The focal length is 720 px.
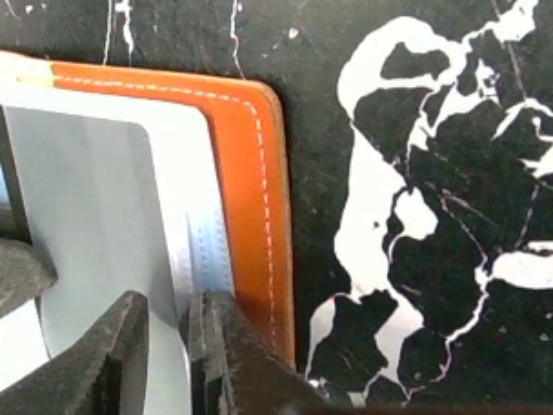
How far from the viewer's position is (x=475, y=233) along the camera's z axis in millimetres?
113

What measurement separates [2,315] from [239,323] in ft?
0.263

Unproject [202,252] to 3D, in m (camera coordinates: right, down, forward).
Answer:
(-0.015, 0.009, 0.144)

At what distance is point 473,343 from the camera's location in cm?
12.1

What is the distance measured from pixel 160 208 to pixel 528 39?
76 millimetres

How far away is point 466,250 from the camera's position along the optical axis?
0.379 ft

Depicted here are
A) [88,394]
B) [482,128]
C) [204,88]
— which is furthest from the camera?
[204,88]

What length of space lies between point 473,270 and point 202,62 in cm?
6.1

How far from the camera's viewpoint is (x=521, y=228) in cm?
10.9

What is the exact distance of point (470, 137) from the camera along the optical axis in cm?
10.8

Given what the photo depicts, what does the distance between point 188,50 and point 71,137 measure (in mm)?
35

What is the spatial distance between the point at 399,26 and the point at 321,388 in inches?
2.96

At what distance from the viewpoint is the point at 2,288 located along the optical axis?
16.7 cm

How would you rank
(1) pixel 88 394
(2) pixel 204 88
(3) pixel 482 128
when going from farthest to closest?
(2) pixel 204 88 > (3) pixel 482 128 > (1) pixel 88 394

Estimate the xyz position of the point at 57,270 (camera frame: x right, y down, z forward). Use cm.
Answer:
(-5.5, 1.6, 17.4)

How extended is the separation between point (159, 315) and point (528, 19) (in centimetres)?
9.9

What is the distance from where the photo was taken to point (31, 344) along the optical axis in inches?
7.90

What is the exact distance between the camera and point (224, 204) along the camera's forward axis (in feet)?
0.454

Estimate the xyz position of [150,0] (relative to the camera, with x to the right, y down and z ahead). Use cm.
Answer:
(-2.4, -4.0, 13.6)

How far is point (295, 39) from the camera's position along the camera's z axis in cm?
12.0

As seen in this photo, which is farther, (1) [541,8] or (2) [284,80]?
(2) [284,80]

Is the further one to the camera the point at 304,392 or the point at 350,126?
the point at 350,126
